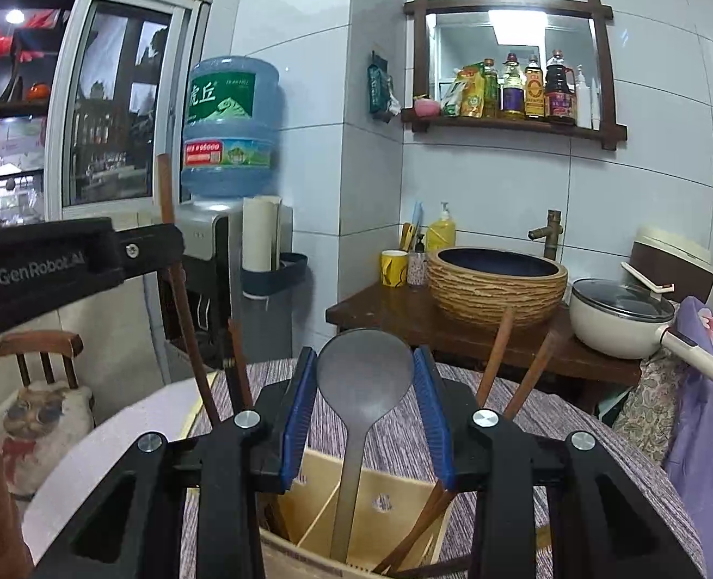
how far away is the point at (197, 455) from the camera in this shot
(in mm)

Estimated at 70 millimetres.

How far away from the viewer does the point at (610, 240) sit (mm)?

839 millimetres from the camera.

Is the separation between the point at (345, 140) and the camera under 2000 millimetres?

Yes

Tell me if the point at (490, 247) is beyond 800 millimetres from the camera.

Yes

